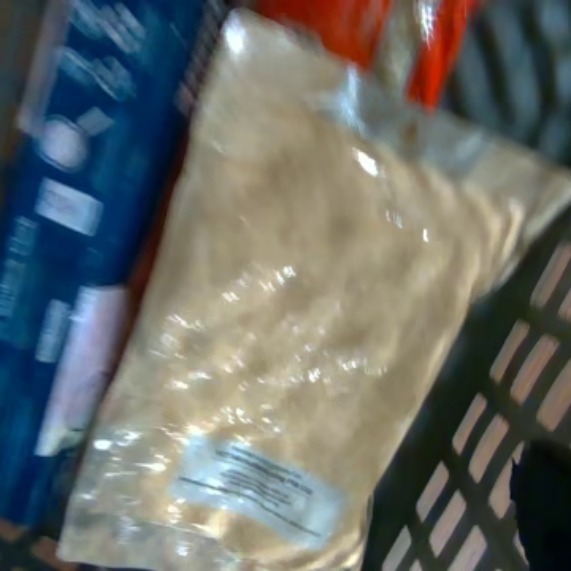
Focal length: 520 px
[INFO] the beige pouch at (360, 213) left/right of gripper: Right
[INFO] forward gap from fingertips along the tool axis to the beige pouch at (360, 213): 0.14 m
